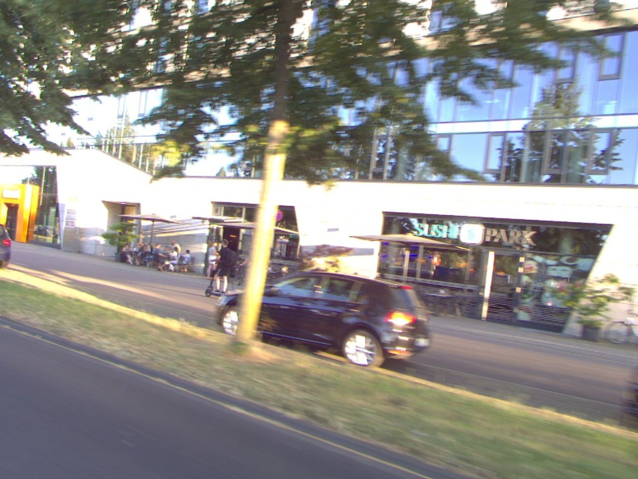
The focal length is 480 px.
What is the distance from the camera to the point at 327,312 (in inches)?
316

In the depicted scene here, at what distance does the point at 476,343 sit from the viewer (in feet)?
40.6

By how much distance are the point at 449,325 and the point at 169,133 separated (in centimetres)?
1045

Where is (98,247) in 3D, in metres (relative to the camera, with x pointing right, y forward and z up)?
(-13.99, 30.41, -0.51)

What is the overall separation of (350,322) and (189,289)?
11.4m

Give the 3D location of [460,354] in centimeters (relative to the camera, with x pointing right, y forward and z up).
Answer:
(315, 1056, -245)

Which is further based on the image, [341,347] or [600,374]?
[600,374]

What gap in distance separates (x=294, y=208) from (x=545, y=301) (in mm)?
11334

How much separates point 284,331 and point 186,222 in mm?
19176

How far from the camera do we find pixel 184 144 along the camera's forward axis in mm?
7885

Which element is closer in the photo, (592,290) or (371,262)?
(592,290)

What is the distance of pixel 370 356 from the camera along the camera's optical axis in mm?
7675

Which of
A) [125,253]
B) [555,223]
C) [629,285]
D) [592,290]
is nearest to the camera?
[592,290]

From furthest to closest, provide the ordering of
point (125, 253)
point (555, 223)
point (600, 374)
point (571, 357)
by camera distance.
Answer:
point (125, 253)
point (555, 223)
point (571, 357)
point (600, 374)

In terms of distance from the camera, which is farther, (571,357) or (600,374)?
(571,357)

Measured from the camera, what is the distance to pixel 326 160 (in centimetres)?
765

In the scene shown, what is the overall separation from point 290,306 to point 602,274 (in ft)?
40.5

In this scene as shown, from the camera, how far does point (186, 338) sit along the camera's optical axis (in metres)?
7.85

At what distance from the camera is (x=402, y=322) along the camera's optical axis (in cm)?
768

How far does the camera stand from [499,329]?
15.7 m

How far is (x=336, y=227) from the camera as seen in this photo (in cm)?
2117

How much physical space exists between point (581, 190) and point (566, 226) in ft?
4.03

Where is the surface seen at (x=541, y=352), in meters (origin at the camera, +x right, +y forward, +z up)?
(5.66, 12.10, -2.75)
